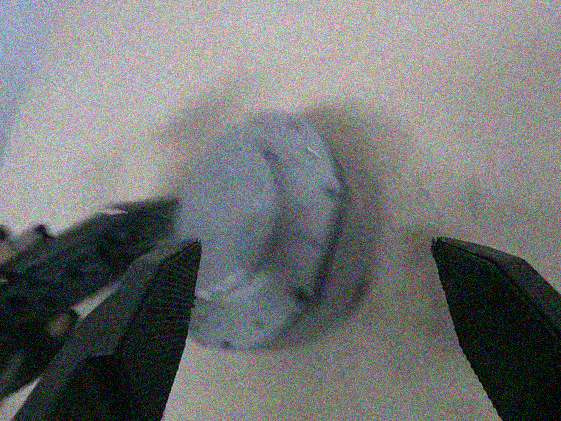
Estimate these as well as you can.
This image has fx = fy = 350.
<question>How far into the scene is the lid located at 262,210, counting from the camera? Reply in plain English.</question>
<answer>Measured from the camera, the lid located at 262,210 is 0.111m away.</answer>
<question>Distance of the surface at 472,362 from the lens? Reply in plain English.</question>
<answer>From the viewpoint of this photo, the surface at 472,362 is 0.081m away.</answer>
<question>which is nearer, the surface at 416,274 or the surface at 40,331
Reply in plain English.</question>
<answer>When the surface at 416,274 and the surface at 40,331 are compared by distance to the camera, the closer is the surface at 416,274.</answer>
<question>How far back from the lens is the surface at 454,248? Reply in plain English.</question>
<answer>The surface at 454,248 appears at a camera distance of 0.088m.</answer>
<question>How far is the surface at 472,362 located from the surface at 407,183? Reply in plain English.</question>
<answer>The surface at 472,362 and the surface at 407,183 sit about 0.063m from each other.</answer>
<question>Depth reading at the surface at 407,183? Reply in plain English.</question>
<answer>The image puts the surface at 407,183 at a depth of 0.124m.</answer>
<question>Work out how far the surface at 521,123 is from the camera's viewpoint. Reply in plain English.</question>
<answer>In this image, the depth of the surface at 521,123 is roughly 0.106m.</answer>
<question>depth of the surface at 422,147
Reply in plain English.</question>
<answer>The surface at 422,147 is at a depth of 0.125m.</answer>
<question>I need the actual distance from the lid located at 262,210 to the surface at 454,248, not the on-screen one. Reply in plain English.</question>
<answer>The real-world distance between the lid located at 262,210 and the surface at 454,248 is approximately 0.056m.</answer>
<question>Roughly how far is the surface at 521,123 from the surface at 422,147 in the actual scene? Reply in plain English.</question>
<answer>The vector from the surface at 521,123 to the surface at 422,147 has a length of 0.030m.</answer>
